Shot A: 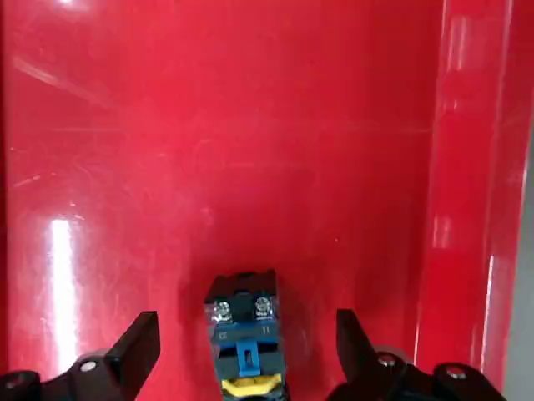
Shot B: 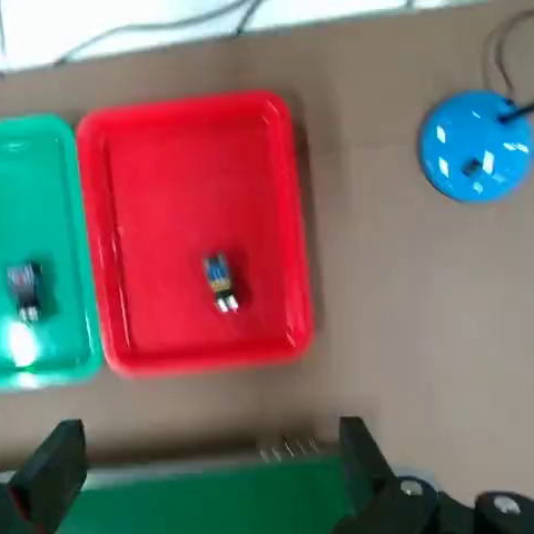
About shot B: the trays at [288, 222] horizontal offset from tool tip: right: 6.8 centimeters
